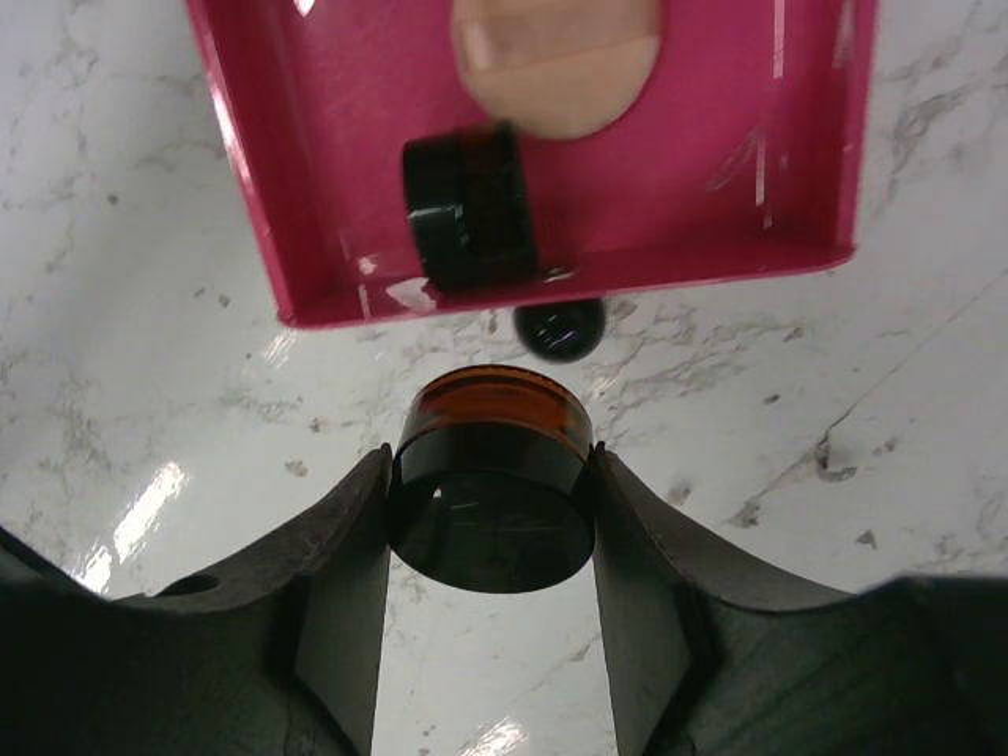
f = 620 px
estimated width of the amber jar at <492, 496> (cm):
4.1
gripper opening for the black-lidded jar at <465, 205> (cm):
3.2
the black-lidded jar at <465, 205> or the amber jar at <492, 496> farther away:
black-lidded jar
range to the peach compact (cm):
17.3
